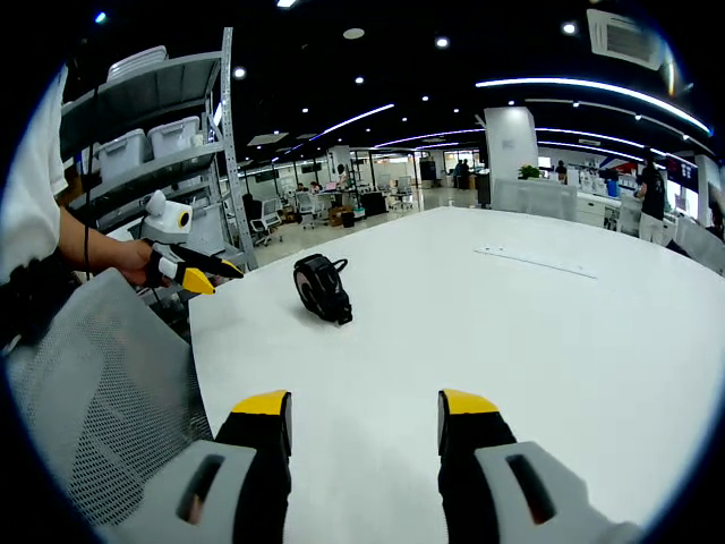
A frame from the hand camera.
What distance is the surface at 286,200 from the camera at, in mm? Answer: 5129mm
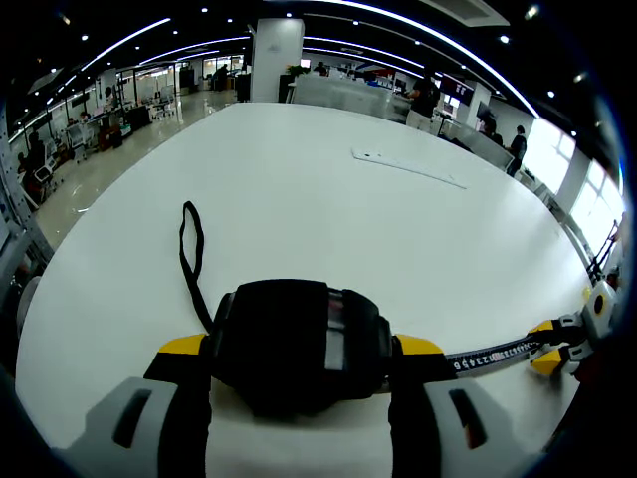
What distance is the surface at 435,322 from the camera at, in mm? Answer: 153mm
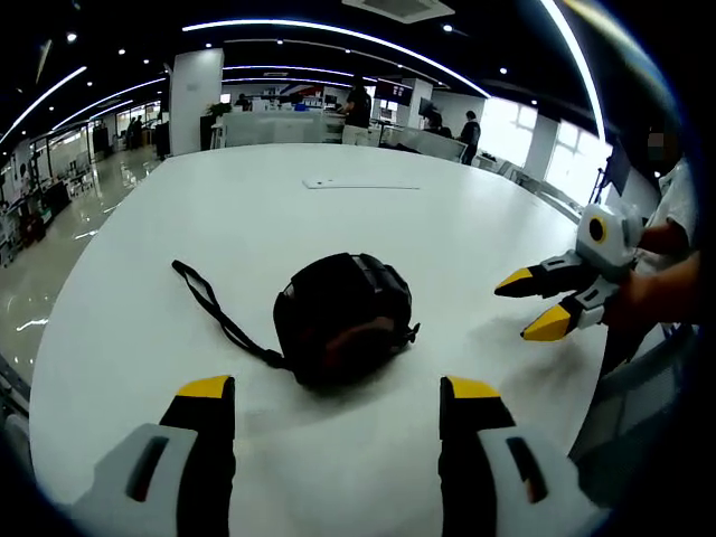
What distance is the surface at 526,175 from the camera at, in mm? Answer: 3892mm
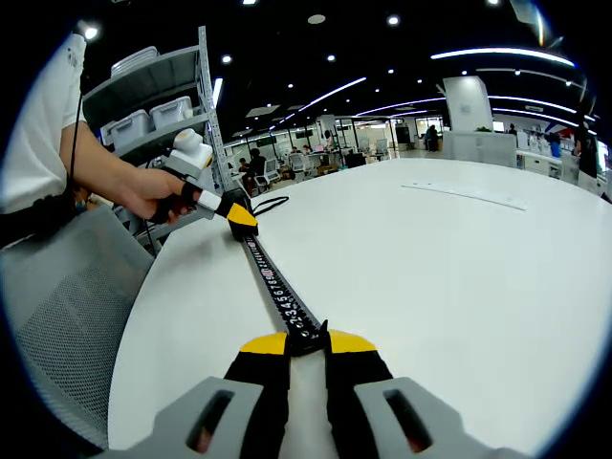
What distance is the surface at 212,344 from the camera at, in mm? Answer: 133mm
